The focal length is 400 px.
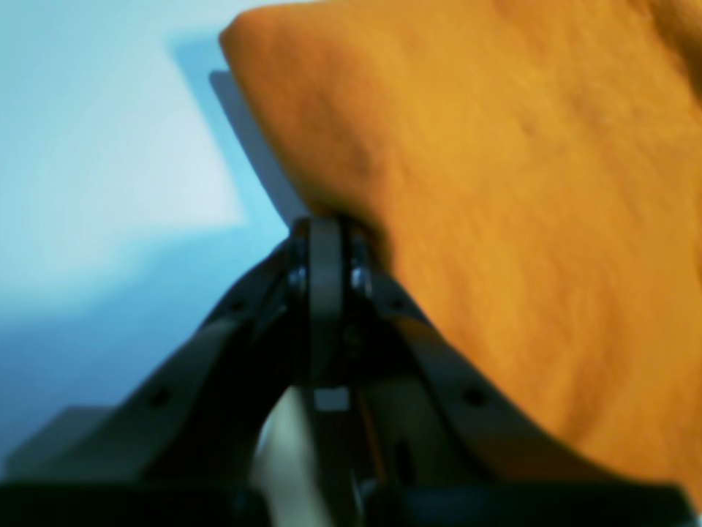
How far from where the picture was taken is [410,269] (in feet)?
0.381

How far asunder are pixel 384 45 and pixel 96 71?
0.088 metres

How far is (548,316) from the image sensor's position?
5.28 inches

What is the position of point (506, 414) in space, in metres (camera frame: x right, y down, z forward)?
(0.024, 0.023, 0.062)

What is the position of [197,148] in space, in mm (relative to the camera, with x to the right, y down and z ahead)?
(-47, -35, 119)

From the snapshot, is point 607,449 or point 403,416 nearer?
point 403,416

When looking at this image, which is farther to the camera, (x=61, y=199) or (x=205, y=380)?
(x=61, y=199)

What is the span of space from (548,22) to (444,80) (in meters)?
0.055

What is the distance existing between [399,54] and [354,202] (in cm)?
5.4

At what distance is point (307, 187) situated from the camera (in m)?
0.116

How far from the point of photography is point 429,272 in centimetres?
11.9

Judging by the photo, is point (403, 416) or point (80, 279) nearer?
point (403, 416)

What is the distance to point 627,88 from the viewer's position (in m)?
0.163

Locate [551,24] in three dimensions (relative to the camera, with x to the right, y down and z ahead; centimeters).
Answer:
(7.5, -9.0, 15.5)

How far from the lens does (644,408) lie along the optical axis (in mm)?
145

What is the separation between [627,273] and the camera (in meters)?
0.150

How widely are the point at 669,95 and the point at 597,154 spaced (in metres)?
0.046

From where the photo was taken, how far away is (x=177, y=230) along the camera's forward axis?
116mm

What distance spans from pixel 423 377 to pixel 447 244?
6.2 cm

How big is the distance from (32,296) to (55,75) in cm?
6.5

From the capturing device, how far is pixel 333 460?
118 mm
